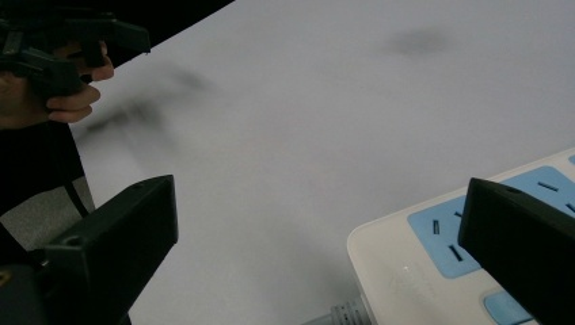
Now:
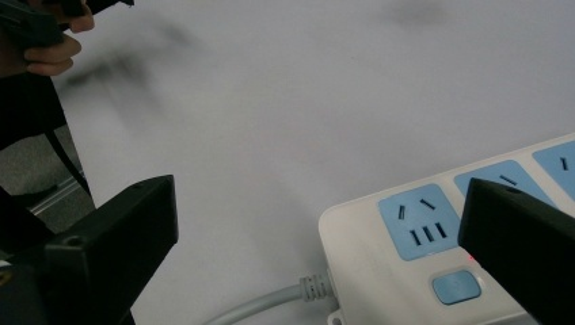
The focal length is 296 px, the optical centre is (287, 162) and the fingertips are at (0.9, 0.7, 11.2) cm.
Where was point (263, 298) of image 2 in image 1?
out of view
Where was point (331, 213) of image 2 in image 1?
[359, 232]
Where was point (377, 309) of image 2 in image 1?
out of view
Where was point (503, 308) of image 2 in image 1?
out of view
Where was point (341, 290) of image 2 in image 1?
[379, 314]
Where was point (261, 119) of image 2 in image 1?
[274, 151]
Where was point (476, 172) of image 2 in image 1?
[510, 180]
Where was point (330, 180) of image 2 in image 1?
[351, 204]
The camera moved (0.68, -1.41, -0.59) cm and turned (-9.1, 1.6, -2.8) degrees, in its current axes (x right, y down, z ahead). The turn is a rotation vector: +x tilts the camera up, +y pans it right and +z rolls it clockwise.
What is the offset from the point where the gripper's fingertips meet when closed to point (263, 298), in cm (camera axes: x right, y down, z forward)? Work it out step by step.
Same point in image 1: out of view, so can't triangulate
Depth by eye ≈ 16.9 cm
Right of the camera ≈ -1.3 cm
Down from the camera ≈ 7.9 cm
Offset = (right, down, depth) − fingertips = (-1.3, 7.9, 16.9) − (0.9, 0.7, 11.2) = (-2.2, 7.2, 5.7) cm
Between the fingers? no
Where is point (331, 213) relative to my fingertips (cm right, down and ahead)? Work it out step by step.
Same point in image 1: (359, 232)
Lens distortion: small
Corrected for the turn = (359, 232) rotated by (9.1, -1.6, 2.8) degrees = (346, 187)
Shift in y = 187 − 213 = -26 px
Pixels from centre = 187 − 162 = 25 px
Depth = (focal length × move down − pixels from centre × move ahead) ÷ shift = (296 × (-1.41) − 25 × (-0.59)) ÷ (-26) = (-417.36 − (-14.75)) ÷ (-26) = -402.61 ÷ (-26) = 15.5 cm
Right of the camera = (x − centre x) × depth ÷ focal length = (331 − 287) × 15.5 ÷ 296 = 2.3 cm
Down from the camera = (y − centre y) × depth ÷ focal length = (213 − 162) × 15.5 ÷ 296 = 2.7 cm
Offset = (right, down, depth) − fingertips = (2.3, 2.7, 15.5) − (0.9, 0.7, 11.2) = (1.4, 2.0, 4.3) cm
Between the fingers? no
